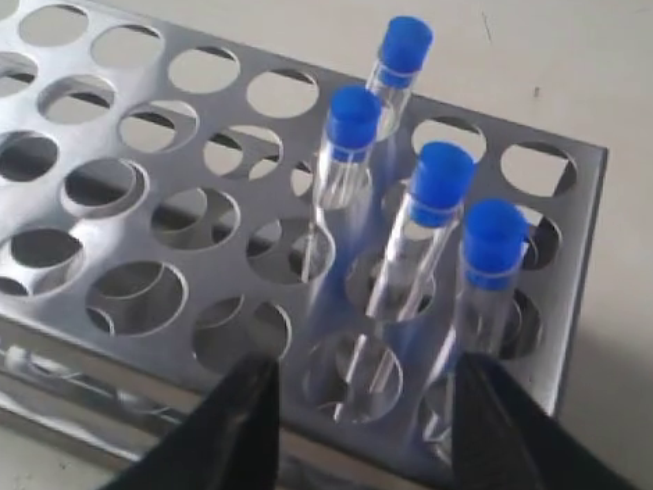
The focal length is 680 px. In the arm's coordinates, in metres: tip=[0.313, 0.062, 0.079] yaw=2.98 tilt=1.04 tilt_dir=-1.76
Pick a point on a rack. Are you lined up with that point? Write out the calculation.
Rack: at (95, 151)
Where the gripper would land if lowered vertically: (362, 447)
Offset right in the picture ≈ -0.070 m
Offset up in the picture ≈ 0.075 m
Picture right, in the arm's axes = (cos(yaw), sin(yaw)) = (cos(2.98), sin(2.98)) = (-0.987, 0.161)
Picture up, in the arm's axes = (-sin(yaw), cos(yaw)) = (-0.161, -0.987)
Move = offset right × picture right + offset up × picture up = -0.070 × (-0.987, 0.161) + 0.075 × (-0.161, -0.987) = (0.057, -0.085) m
New position = tip + move = (0.313, 0.062) + (0.057, -0.085) = (0.370, -0.023) m
Length of the move = √(0.057² + (-0.085)²) = 0.102 m
Lined up (within 0.02 m)? 0.102 ≥ 0.02, so no
